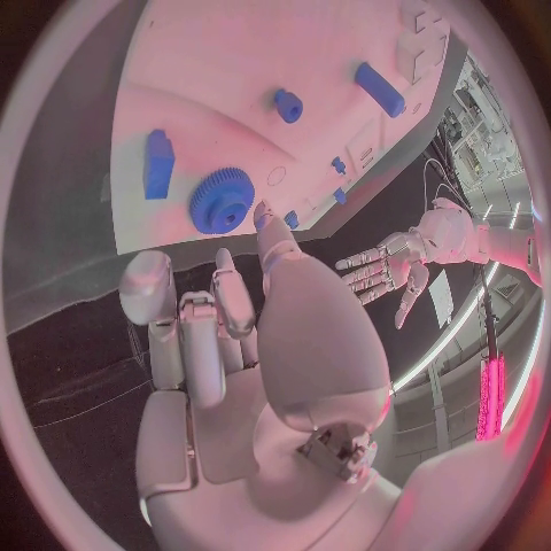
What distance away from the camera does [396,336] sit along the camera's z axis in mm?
857

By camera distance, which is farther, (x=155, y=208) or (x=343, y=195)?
(x=343, y=195)

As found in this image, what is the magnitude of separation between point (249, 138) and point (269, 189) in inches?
2.85

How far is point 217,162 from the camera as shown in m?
0.10

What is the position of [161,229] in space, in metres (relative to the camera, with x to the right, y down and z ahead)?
(-0.098, -0.033, 0.117)

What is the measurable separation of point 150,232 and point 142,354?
0.60m

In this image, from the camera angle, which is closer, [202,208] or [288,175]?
[202,208]

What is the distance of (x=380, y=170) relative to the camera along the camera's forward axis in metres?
0.33

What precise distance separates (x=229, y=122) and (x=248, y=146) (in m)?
0.03

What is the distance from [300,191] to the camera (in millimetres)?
209

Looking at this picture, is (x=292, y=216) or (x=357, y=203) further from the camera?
(x=357, y=203)

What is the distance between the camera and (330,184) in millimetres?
244

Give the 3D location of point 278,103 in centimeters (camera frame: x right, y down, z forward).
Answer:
(0.4, -7.6, 6.6)

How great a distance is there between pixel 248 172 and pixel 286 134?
0.149 ft

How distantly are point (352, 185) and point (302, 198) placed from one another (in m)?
0.18

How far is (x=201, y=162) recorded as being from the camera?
0.09m

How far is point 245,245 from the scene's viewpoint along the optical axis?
10.43 inches

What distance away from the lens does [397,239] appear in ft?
0.76

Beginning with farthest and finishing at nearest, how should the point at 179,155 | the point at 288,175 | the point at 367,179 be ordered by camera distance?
1. the point at 367,179
2. the point at 288,175
3. the point at 179,155

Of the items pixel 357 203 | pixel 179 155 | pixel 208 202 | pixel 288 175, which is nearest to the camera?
pixel 179 155

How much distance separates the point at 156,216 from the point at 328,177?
0.776 ft

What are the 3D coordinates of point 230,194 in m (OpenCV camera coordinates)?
(-0.032, -0.052, 0.115)

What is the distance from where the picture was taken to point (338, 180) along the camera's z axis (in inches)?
9.71
